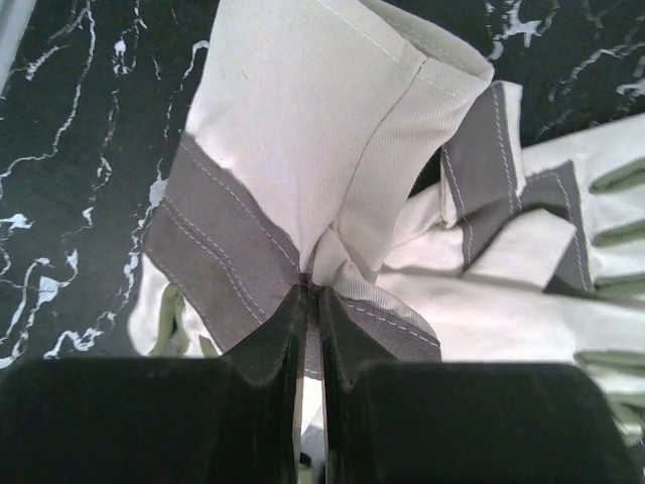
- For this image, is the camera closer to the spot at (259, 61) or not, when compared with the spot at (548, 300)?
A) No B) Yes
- B
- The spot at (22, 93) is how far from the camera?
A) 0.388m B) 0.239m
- B
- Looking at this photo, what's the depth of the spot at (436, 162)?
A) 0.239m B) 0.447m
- A
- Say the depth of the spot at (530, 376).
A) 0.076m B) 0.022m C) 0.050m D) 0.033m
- D
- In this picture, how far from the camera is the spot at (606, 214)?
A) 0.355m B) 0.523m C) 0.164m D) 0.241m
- D
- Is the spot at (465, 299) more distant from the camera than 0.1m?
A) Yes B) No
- A
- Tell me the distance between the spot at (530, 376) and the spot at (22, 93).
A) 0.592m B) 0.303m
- B
